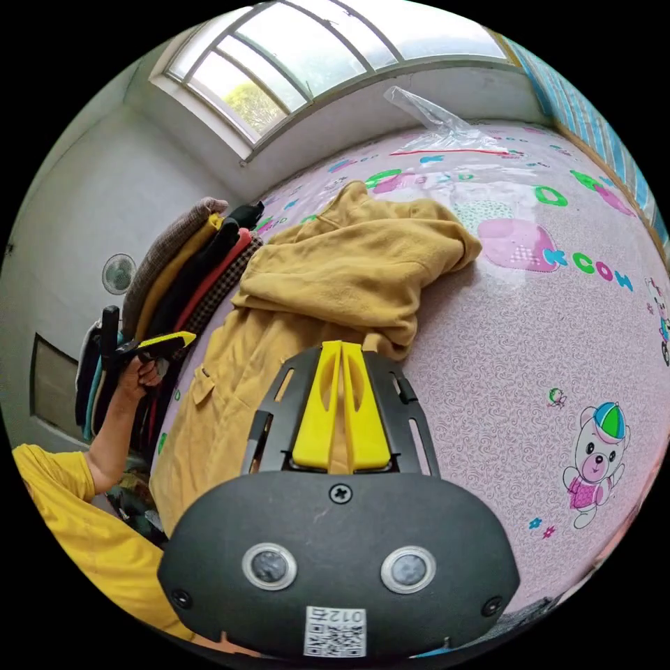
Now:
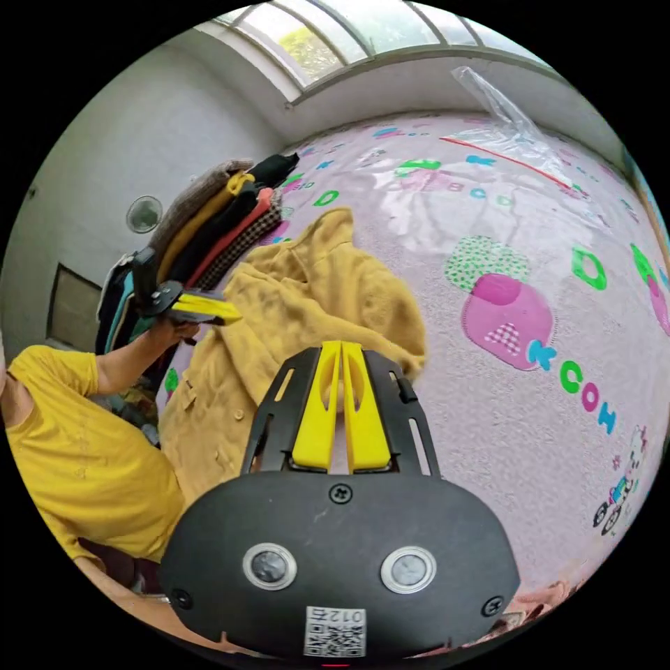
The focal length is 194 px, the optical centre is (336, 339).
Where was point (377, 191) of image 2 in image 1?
hidden
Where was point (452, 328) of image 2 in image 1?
[480, 263]
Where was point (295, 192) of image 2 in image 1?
[270, 230]
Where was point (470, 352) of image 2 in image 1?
[506, 274]
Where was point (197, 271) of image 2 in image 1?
[181, 316]
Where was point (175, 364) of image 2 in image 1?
[168, 426]
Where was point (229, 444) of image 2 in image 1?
hidden
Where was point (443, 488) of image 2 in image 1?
on the gripper
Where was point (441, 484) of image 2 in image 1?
on the gripper
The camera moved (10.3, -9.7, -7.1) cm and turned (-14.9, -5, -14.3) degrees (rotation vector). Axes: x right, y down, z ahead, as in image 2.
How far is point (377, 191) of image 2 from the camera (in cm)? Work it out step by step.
Same point in image 1: hidden, so can't triangulate
Estimated depth ≈ 47.6 cm
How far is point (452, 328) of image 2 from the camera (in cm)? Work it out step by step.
Same point in image 1: (480, 263)
Lens distortion: too large to triangulate
Estimated depth ≈ 26.5 cm
